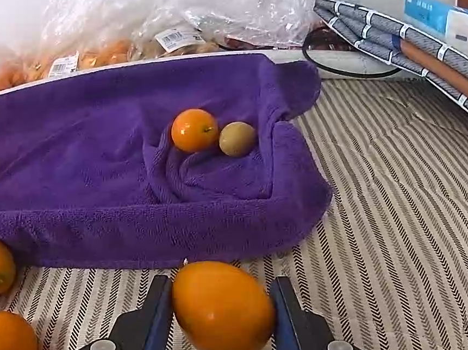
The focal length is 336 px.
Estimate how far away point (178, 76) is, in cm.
30.1
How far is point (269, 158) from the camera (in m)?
0.187
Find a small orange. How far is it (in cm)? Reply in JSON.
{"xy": [195, 129], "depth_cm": 21.6}
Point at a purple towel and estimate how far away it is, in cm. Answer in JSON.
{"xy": [85, 179], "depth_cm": 22.5}
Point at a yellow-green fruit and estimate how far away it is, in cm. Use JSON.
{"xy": [237, 138], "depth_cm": 21.4}
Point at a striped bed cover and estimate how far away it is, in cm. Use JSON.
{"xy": [460, 265], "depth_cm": 14.5}
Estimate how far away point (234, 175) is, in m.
0.206
